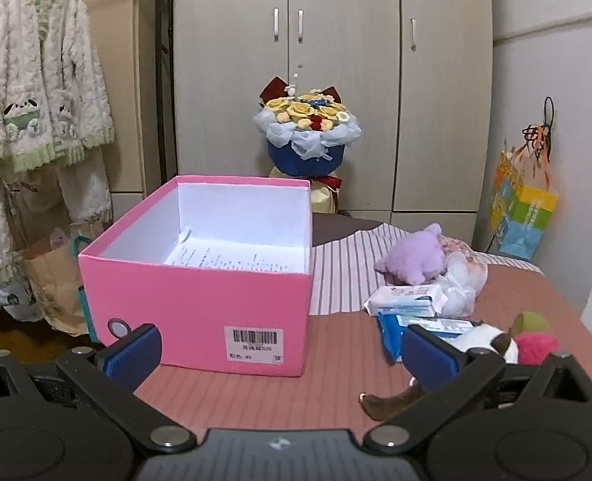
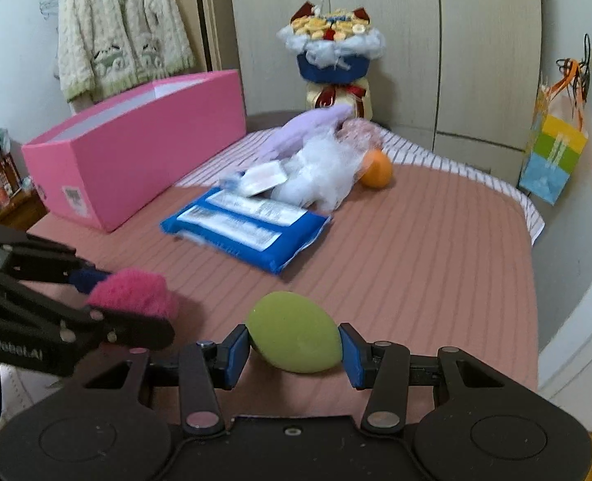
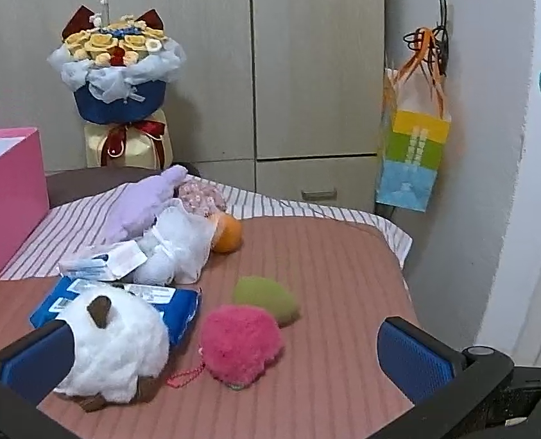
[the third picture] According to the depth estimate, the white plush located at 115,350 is 10.7 in from the camera.
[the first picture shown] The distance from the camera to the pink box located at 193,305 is 11.7 in.
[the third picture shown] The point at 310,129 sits 49.3 in from the camera.
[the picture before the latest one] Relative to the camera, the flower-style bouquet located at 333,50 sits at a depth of 25.4 in.
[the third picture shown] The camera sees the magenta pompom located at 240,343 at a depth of 12.4 in.
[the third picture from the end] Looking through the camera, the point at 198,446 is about 2.3 in away.
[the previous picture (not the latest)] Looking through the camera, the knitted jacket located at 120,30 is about 31.0 in away.
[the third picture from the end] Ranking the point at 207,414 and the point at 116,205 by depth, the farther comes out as the point at 116,205.
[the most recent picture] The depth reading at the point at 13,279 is 16.6 in.
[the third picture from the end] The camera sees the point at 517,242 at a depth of 33.6 in.
